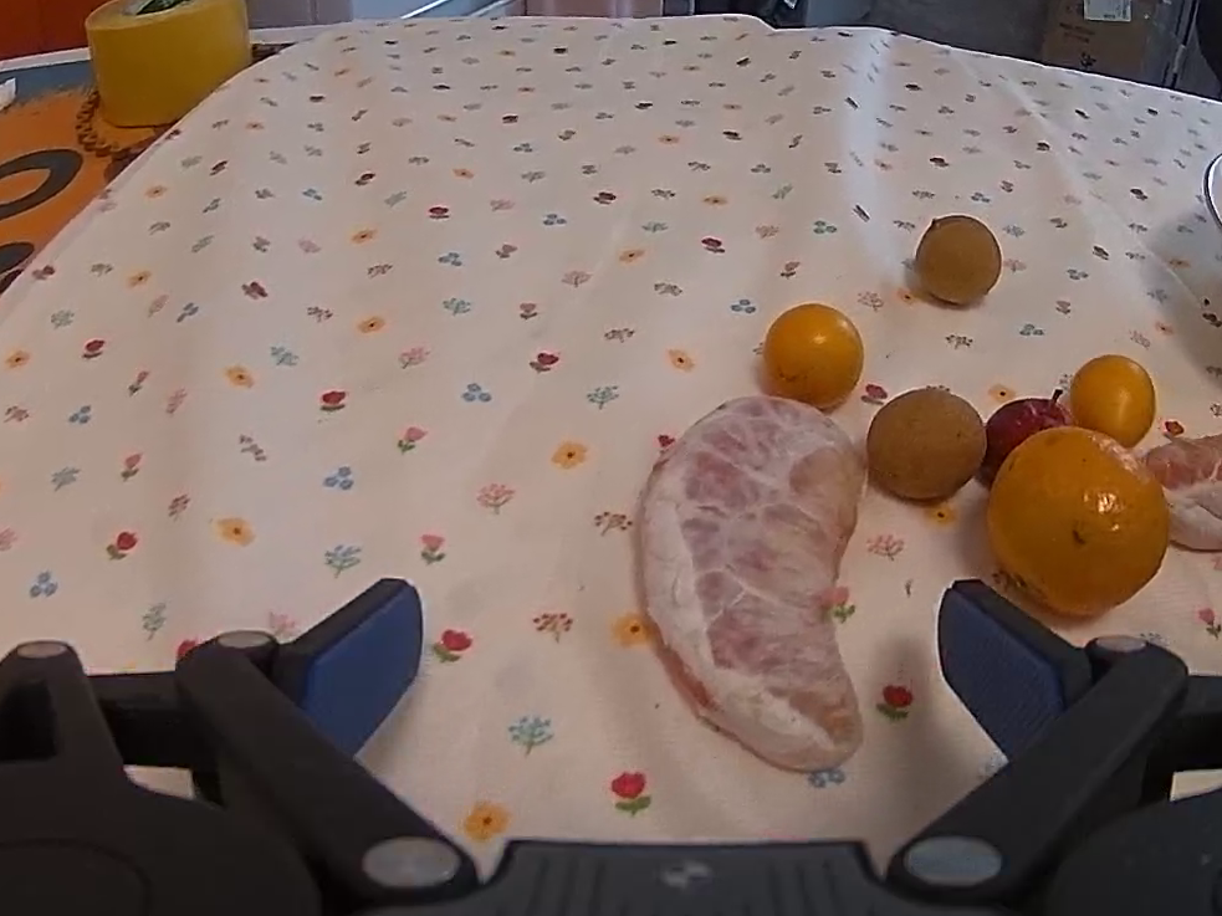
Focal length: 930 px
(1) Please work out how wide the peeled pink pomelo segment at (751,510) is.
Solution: 3.7 centimetres
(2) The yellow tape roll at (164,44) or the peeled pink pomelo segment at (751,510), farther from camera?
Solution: The yellow tape roll
